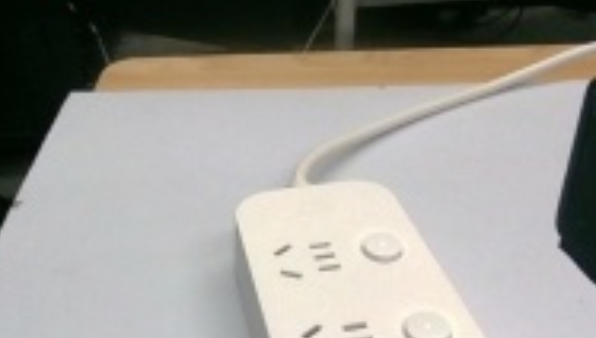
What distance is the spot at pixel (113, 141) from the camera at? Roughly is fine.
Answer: 40 cm
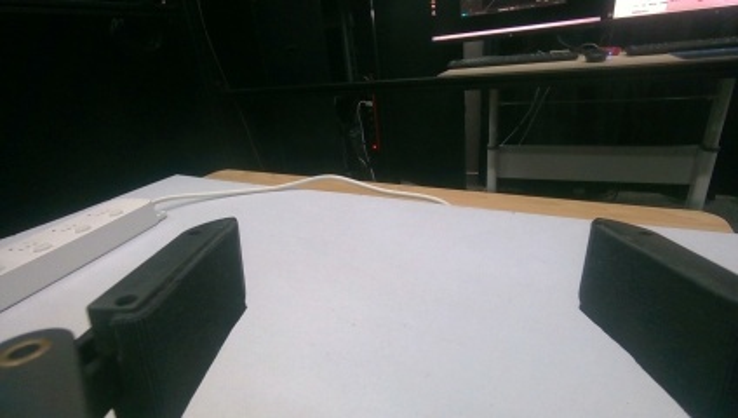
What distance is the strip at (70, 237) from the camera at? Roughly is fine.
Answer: 40 cm
